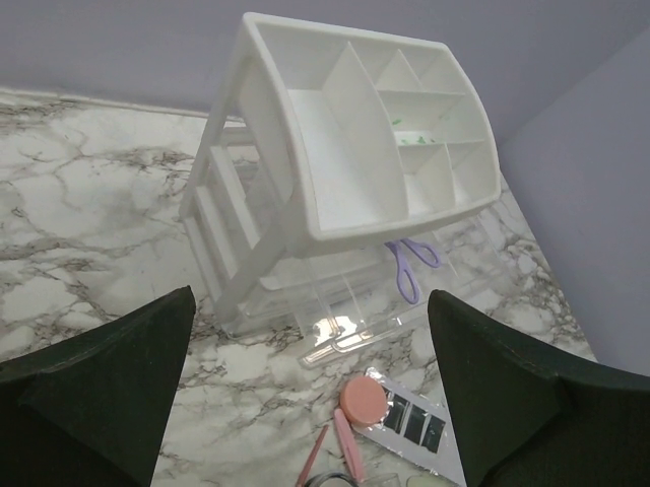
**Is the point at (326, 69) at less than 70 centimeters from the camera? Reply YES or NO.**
YES.

